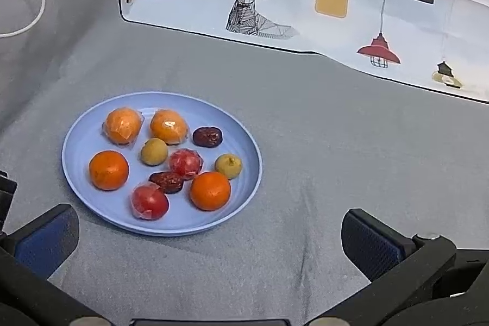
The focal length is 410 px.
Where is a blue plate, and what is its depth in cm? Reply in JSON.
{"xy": [86, 138], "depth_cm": 41.9}
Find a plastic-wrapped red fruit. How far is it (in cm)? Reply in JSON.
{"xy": [149, 202], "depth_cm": 34.7}
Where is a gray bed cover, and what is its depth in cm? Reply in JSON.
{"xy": [466, 170], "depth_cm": 46.3}
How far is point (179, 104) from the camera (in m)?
0.476
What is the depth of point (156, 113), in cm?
44.0
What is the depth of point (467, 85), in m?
0.631
